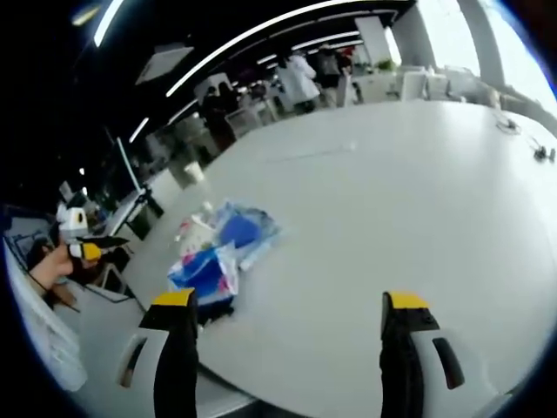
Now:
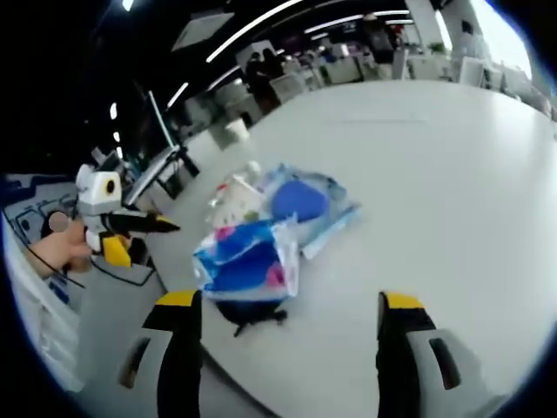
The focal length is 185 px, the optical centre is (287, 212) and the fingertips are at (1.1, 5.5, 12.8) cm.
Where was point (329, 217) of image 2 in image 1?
[259, 240]
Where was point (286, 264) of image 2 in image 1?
[228, 274]
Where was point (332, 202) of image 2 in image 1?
[263, 229]
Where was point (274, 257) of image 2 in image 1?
[219, 270]
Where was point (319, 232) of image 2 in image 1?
[251, 252]
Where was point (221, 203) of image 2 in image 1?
[184, 238]
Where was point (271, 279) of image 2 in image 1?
[220, 287]
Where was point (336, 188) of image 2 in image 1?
[266, 218]
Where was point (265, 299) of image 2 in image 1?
[218, 299]
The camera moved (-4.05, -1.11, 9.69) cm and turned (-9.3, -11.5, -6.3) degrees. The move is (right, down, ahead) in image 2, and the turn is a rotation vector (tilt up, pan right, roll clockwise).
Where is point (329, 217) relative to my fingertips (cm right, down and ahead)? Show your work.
Match in image 1: (259, 240)
Lens distortion: small
Corrected for the turn = (259, 240) rotated by (9.3, 11.5, 6.3) degrees = (295, 208)
Shift in x = 295 − 329 = -34 px
Pixels from centre = 295 − 287 = 8 px
Depth = (focal length × move right − pixels from centre × move ahead) / shift = (185 × (-4.05) − 8 × 9.69) / (-34) = (-749.25 − 77.52) / (-34) = -826.77 / (-34) = 24.3 cm
Right of the camera ≈ 5.7 cm
Down from the camera ≈ 0.7 cm
From the fingertips = (right, down, depth) − fingertips = (5.7, 0.7, 24.3) − (1.1, 5.5, 12.8) = (4.6, -4.8, 11.5) cm
Between the fingers? no
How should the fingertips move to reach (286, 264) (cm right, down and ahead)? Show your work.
Match in image 1: (228, 274)
Lens distortion: too large to triangulate
Estimated depth ≈ 17.3 cm
Right of the camera ≈ 0.0 cm
Down from the camera ≈ 5.0 cm
From the fingertips = (right, down, depth) − fingertips = (0.0, 5.0, 17.3) − (1.1, 5.5, 12.8) = (-1.1, -0.5, 4.5) cm
Between the fingers? no
